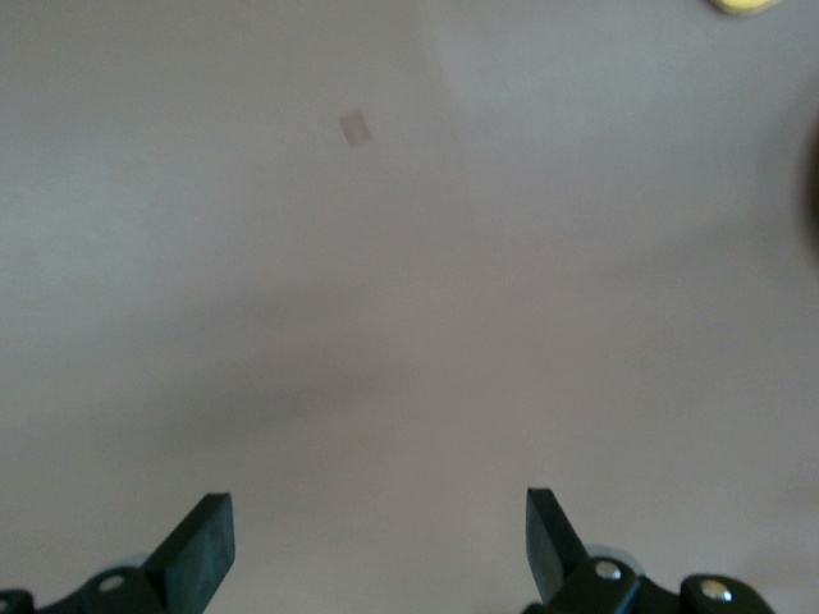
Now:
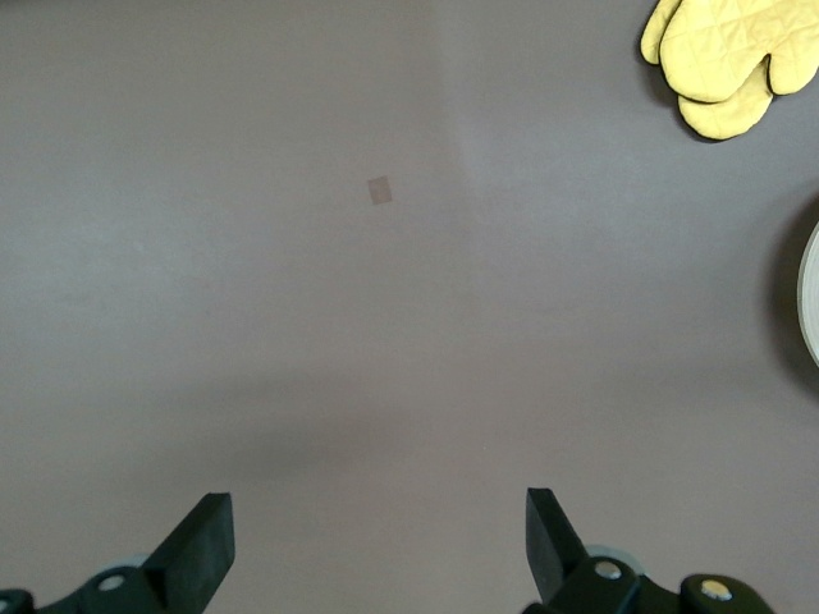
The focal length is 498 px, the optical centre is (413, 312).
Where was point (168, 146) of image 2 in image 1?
[93, 107]
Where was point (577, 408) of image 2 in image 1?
[602, 342]
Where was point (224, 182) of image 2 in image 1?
[171, 142]
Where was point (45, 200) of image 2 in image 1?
out of view
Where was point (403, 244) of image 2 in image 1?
[391, 188]
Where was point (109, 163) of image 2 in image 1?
[27, 136]
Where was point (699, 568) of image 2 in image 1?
[735, 482]
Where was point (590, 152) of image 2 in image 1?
[597, 48]
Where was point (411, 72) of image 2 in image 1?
out of view
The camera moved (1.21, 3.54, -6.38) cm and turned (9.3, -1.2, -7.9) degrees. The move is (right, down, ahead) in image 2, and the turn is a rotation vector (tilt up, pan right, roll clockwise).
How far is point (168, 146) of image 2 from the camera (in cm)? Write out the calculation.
In image 1: (93, 107)
Lens distortion: small
With the camera's turn undone = (93, 107) rotated by (-9.3, 1.2, 7.9) degrees = (149, 160)
Parallax in x = 149 - 168 = -19 px
Pixels from centre = 149 - 413 = -264 px
Depth = (focal length * move right - pixels from centre * move ahead) / parallax = (498 * 1.21 - (-264) * (-6.38)) / (-19) = (602.58 - 1684.32) / (-19) = -1081.74 / (-19) = 56.9 cm
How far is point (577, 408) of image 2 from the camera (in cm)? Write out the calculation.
In image 1: (602, 342)
Lens distortion: small
With the camera's turn undone = (602, 342) rotated by (-9.3, 1.2, 7.9) degrees = (608, 453)
Parallax in y = 453 - 408 = 45 px
Pixels from centre = 453 - 312 = 141 px
Depth = (focal length * move down - pixels from centre * move ahead) / parallax = (498 * 3.54 - 141 * (-6.38)) / 45 = (1762.92 - (-899.58)) / 45 = 2662.5 / 45 = 59.2 cm
